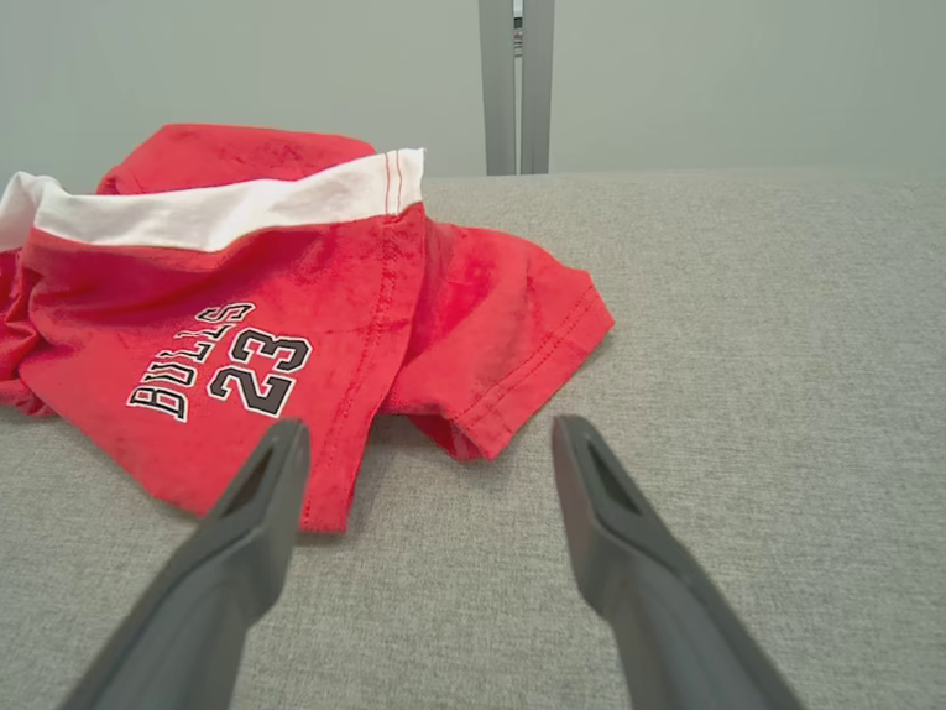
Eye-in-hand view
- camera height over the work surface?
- It's 18 cm up.
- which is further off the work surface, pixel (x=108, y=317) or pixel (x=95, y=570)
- Pixel (x=108, y=317) is higher.
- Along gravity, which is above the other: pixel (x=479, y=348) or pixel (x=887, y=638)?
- It's pixel (x=479, y=348).
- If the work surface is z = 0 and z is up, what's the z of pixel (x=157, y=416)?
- Its height is 3 cm.
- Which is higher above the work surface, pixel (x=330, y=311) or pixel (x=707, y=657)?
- Pixel (x=707, y=657) is higher.
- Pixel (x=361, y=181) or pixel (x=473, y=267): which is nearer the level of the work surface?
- It's pixel (x=473, y=267).
